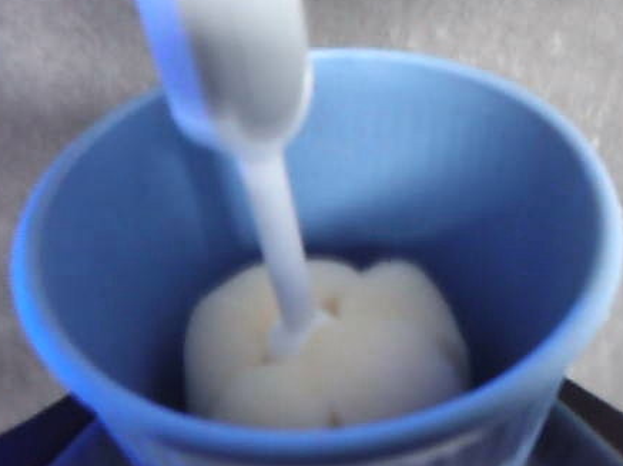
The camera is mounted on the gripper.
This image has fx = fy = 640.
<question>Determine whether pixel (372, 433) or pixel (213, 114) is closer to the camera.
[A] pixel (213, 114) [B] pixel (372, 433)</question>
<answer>B</answer>
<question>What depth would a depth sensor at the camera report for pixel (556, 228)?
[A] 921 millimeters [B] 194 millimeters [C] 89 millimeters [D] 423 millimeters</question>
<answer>C</answer>
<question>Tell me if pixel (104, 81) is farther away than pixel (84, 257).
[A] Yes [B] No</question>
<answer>A</answer>
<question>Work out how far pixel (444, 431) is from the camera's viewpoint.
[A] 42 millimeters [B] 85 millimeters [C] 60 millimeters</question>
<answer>C</answer>
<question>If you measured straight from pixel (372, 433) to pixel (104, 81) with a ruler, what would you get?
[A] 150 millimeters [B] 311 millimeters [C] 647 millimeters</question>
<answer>A</answer>
